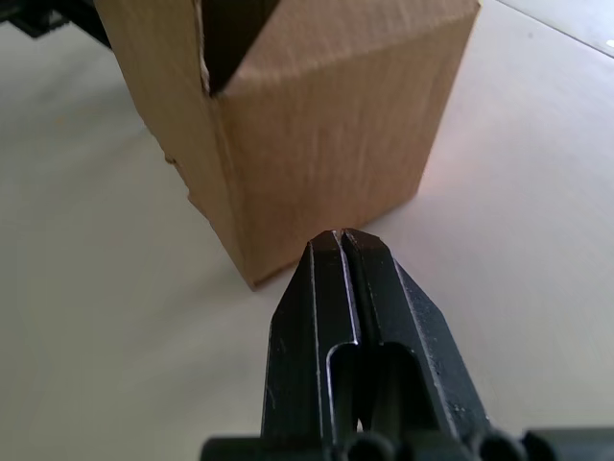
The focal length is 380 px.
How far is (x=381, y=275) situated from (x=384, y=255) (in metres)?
0.01

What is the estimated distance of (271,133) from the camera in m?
0.08

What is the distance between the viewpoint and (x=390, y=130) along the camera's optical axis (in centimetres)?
10.1

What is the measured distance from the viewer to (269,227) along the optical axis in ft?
0.33

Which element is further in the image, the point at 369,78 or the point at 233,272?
the point at 233,272

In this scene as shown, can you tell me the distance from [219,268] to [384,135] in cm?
6.6

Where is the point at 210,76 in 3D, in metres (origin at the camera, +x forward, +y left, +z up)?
(0.069, 0.018, 0.028)

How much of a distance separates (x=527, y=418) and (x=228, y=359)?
77 millimetres

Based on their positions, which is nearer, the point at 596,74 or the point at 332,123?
the point at 332,123

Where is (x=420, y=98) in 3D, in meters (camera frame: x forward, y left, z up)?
(0.099, -0.030, 0.034)

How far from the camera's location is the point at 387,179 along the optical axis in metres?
0.12

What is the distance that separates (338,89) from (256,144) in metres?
0.02

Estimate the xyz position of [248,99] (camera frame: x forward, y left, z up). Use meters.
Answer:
(0.071, 0.011, 0.024)

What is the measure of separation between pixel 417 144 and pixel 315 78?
0.05 metres

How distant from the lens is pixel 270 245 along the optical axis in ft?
0.35

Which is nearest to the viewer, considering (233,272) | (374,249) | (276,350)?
(276,350)

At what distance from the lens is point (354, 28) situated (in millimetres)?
76

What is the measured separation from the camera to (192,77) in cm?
7.1

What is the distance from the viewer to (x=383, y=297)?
0.218 feet

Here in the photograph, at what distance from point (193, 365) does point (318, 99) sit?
0.08 meters

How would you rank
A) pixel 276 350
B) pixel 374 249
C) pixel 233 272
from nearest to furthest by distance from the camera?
pixel 276 350
pixel 374 249
pixel 233 272

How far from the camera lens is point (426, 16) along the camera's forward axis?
0.08 m
